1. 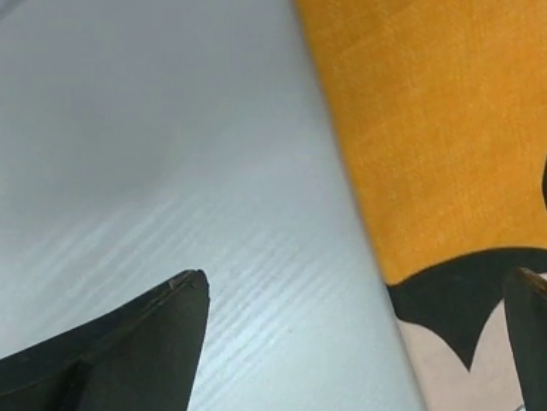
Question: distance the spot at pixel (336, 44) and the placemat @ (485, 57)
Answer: That's roughly 59 mm.

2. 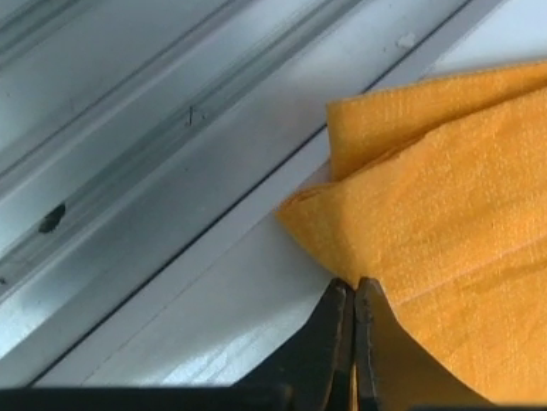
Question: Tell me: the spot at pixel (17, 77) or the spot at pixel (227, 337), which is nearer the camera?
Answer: The spot at pixel (17, 77), it seems.

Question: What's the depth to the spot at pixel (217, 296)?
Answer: Around 140 mm.

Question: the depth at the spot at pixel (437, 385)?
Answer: Depth: 33 mm.

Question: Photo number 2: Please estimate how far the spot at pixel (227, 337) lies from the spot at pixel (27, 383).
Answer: approx 45 mm

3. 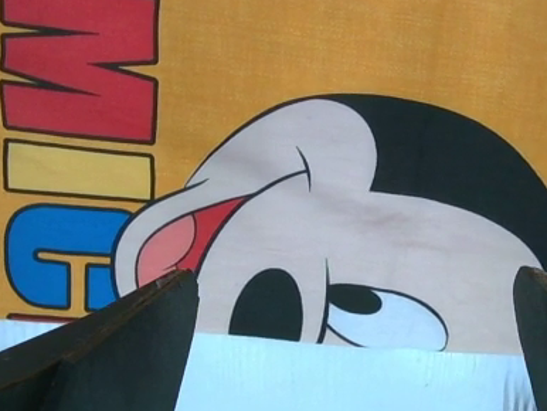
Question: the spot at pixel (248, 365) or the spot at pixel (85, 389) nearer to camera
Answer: I'd say the spot at pixel (85, 389).

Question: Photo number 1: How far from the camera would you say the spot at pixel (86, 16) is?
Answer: Looks like 159 mm.

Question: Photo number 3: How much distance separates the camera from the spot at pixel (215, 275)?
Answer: It's roughly 314 mm from the lens.

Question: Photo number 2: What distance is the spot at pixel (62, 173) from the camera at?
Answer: About 131 mm.

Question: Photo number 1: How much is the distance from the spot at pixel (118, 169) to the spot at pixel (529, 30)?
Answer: They're about 154 mm apart.

